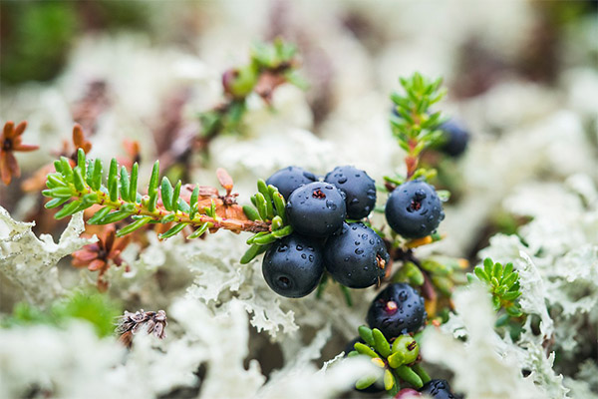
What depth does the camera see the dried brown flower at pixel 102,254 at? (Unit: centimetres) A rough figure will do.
12 cm

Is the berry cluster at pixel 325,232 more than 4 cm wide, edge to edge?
no

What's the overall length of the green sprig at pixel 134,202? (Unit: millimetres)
31 mm

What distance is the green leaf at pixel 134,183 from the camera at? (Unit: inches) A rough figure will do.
4 in

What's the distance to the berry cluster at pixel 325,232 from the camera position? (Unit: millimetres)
103 mm

